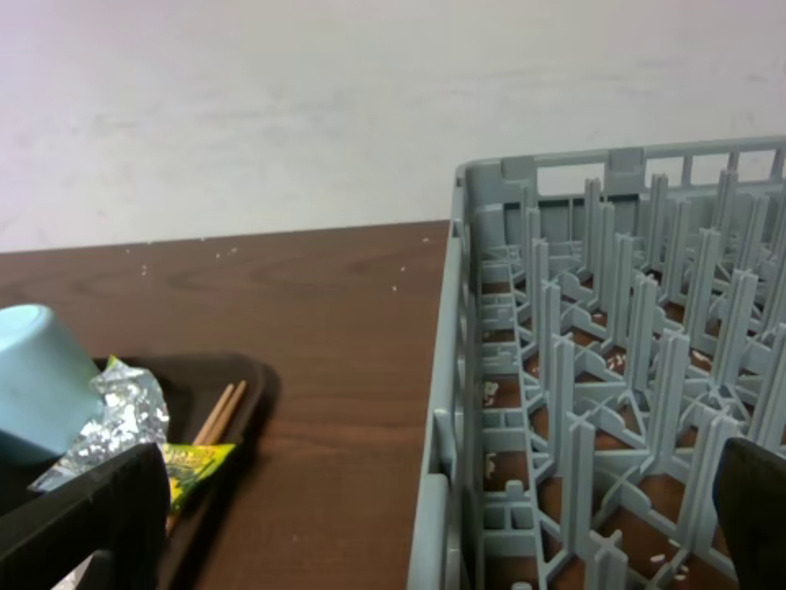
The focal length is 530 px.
Question: In this image, should the gripper shift left or right to narrow the gap between itself and the yellow-green packet near (194, 461)?
Answer: Left.

Question: Would moving the gripper to the right take it toward the brown serving tray near (194, 376)?
Answer: No.

Question: would the gripper's fingertips end up short of the brown serving tray near (194, 376) after going 10 cm forward?
Answer: Yes.

Question: Would the fingertips move past the yellow-green packet near (194, 461) with the gripper advancing 36 cm?
Answer: Yes.

